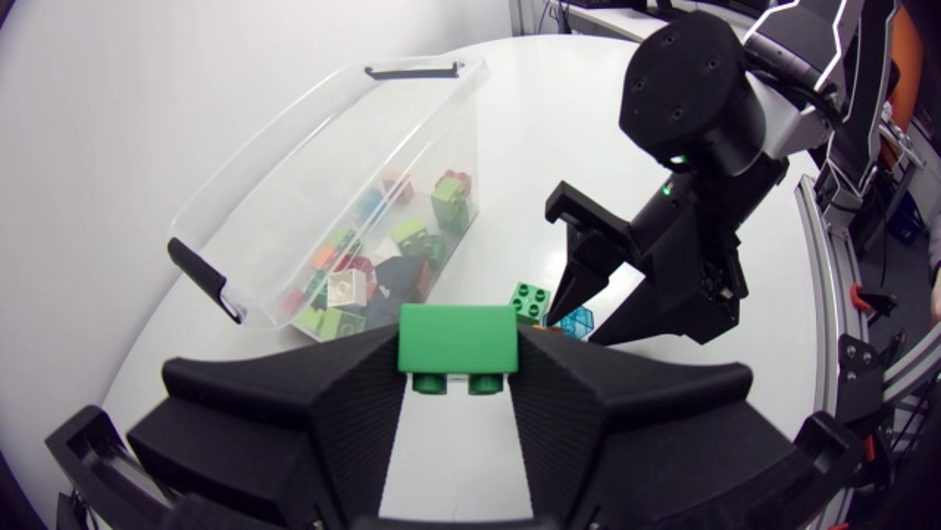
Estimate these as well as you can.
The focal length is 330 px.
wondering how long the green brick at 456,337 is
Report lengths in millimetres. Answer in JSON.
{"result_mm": 31}
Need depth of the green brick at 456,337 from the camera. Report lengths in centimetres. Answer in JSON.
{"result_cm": 8.6}
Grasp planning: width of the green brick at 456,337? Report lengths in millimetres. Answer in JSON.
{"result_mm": 18}
